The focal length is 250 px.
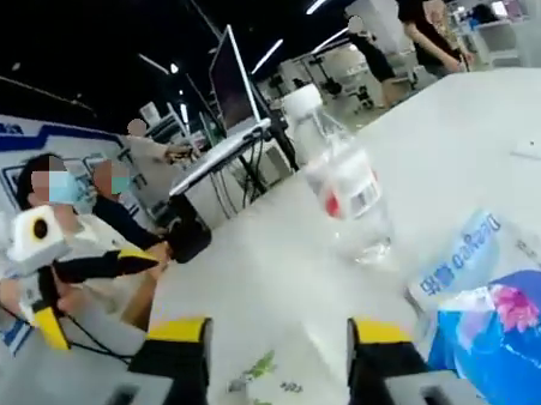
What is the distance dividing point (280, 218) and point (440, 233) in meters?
0.28

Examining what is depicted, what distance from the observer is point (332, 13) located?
431.6 centimetres

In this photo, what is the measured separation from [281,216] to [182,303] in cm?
23.1

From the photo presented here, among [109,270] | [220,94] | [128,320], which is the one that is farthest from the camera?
[220,94]

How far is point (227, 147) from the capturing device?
51.1 centimetres

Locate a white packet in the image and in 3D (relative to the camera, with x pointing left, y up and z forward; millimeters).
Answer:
(271, 380), at (0, -99, 115)

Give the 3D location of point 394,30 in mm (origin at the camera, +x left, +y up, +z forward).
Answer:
(-2488, 3557, 3793)

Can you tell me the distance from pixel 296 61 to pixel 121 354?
5.93 metres

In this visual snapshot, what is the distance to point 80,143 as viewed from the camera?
3094mm

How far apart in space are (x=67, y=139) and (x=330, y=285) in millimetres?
4006

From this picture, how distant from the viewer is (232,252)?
43.6 cm

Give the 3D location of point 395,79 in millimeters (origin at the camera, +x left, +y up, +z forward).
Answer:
(-1688, 1698, 2838)

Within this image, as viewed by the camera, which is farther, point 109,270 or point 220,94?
point 220,94

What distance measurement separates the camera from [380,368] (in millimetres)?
61

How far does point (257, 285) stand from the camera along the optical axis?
0.31m

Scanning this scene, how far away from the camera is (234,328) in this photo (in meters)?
0.26

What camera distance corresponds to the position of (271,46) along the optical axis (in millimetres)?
4866

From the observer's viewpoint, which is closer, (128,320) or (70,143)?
(128,320)
